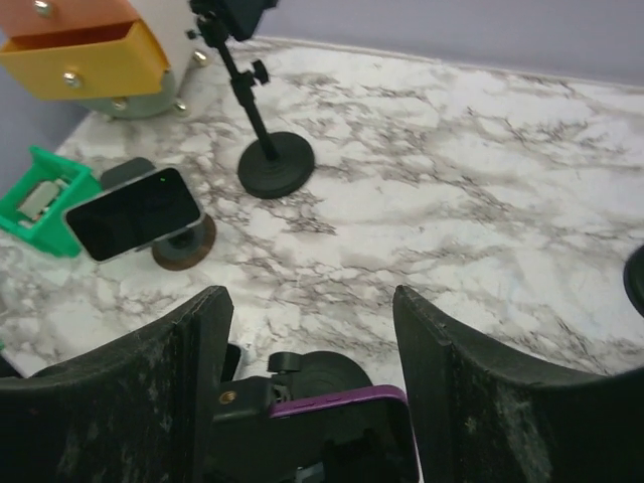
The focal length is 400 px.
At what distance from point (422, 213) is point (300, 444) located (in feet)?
1.126

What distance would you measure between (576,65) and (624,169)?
176mm

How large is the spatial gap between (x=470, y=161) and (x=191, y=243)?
37.9 cm

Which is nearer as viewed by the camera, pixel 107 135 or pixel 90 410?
pixel 90 410

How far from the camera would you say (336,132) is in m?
0.577

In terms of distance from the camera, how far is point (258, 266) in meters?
0.496

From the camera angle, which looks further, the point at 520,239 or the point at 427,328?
the point at 520,239

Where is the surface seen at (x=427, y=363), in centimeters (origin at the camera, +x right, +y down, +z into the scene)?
(2.6, 3.0, 9.9)

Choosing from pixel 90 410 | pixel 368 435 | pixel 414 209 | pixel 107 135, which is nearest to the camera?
pixel 90 410

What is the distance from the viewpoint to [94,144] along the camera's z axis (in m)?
0.677

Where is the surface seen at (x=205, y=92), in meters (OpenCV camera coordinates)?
(-0.208, -0.266, 0.685)

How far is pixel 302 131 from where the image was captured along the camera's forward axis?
1.943 feet

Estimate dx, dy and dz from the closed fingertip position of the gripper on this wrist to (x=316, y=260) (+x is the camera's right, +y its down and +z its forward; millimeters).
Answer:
(-5, 0, 334)

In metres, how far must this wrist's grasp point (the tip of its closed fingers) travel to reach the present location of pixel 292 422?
0.084

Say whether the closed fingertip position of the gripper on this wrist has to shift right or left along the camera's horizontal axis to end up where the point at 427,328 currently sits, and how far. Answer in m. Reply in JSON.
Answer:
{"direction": "right", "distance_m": 0.031}

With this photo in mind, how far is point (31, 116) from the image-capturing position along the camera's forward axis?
2.264 ft

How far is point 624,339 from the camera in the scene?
375 mm

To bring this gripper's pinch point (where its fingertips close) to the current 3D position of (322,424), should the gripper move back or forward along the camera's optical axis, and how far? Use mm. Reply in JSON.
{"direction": "forward", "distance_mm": 48}

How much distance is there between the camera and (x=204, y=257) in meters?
0.518

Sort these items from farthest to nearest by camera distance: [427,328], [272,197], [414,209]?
1. [272,197]
2. [414,209]
3. [427,328]

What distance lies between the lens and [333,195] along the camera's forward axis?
52.4 centimetres

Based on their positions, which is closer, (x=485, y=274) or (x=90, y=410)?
(x=90, y=410)

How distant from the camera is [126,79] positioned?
1.761 ft

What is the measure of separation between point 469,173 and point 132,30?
1.520ft

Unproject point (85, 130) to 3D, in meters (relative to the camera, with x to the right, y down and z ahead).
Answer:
(-0.433, -0.206, 0.703)

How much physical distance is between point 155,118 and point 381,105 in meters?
0.390

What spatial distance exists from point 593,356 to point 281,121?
1.644 ft
